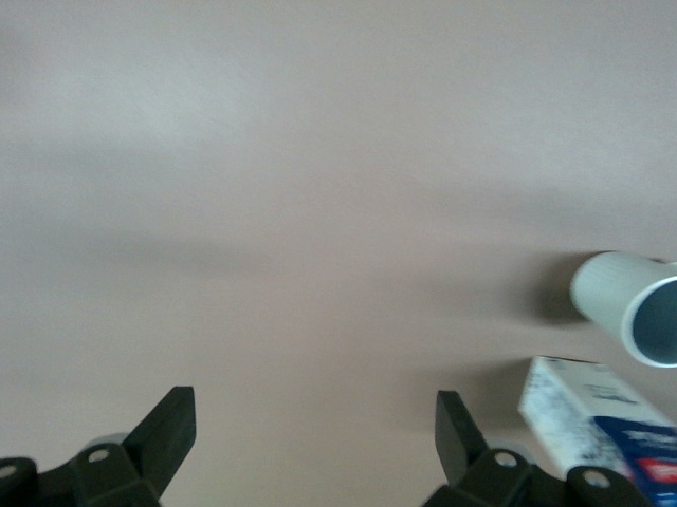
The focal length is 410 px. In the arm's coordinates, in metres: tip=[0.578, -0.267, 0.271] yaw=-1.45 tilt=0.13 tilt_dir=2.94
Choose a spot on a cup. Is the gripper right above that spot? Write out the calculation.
Cup: at (624, 290)
Where the gripper would land: (342, 261)
Gap right in the image ≈ 0.245 m
Gap up in the image ≈ -0.011 m
Image right, in the arm's axes = (cos(yaw), sin(yaw)) = (cos(-1.45), sin(-1.45)) = (0.121, -0.993)
Image up, in the arm's axes = (-sin(yaw), cos(yaw)) = (0.993, 0.121)
Move = gap right × image right + gap up × image up = 0.245 × (0.121, -0.993) + (-0.011) × (0.993, 0.121) = (0.019, -0.245) m
Target = tip + move = (0.578, -0.267) + (0.019, -0.245) = (0.597, -0.512) m
Length of the move = √(0.019² + (-0.245)²) = 0.246 m
Lined up (within 0.02 m)? 0.246 ≥ 0.02, so no
